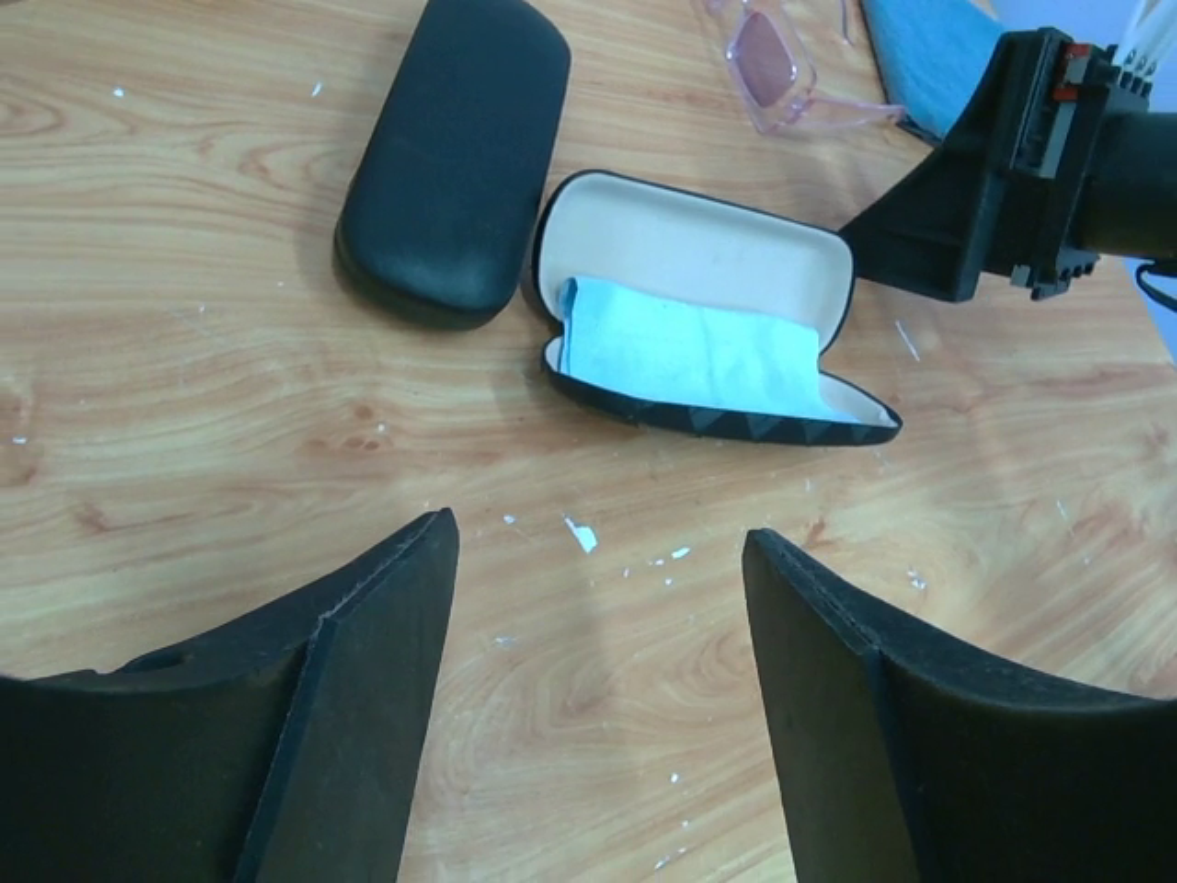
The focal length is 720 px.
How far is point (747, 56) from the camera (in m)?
0.40
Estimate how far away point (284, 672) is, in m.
0.07
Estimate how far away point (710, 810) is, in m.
0.24
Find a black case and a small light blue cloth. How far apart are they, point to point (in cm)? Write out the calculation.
Black case: at (434, 229), depth ≈ 22.9 cm
Small light blue cloth: at (639, 344), depth ≈ 27.9 cm
Gap across the image ≈ 7.4 cm
Depth gap = 27.9 − 22.9 = 5.0 cm
Straight-line distance = √(gap across the image² + depth gap²) = √(7.4² + 5.0²) = 8.9 cm
